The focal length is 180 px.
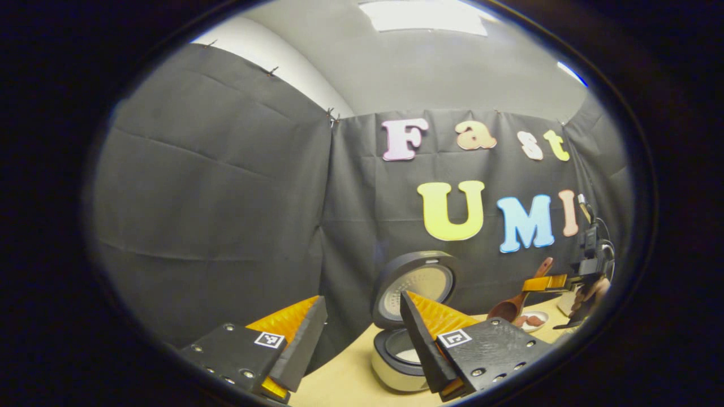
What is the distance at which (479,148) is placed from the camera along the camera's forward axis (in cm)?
88.0

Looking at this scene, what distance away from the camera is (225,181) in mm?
559

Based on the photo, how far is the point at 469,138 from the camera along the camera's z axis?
3.045ft

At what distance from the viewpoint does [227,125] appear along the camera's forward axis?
54.5 centimetres

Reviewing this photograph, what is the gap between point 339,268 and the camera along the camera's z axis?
95.4 cm

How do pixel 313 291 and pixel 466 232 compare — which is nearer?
pixel 466 232

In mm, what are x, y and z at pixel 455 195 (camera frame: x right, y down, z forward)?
(497, -57, 864)

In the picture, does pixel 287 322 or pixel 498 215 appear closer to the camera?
pixel 287 322

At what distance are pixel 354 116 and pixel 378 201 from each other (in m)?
0.841

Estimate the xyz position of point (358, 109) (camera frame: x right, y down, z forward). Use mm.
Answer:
(-61, -1975, 2854)

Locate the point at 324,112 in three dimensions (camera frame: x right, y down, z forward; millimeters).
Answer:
(-302, -869, 1283)

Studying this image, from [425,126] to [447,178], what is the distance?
46.0cm

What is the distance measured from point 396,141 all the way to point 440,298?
1.034 m

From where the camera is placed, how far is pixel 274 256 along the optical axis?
72.9 cm

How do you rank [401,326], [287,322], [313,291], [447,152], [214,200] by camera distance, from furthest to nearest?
[447,152] > [313,291] > [214,200] > [401,326] > [287,322]

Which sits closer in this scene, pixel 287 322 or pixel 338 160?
pixel 287 322

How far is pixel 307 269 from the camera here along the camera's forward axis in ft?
2.886

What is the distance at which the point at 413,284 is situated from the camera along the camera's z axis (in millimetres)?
425

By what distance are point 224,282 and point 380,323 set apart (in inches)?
22.67

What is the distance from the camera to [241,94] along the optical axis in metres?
0.585

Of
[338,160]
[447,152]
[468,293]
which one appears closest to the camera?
[468,293]

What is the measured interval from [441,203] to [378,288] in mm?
658

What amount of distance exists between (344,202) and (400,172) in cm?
38.9
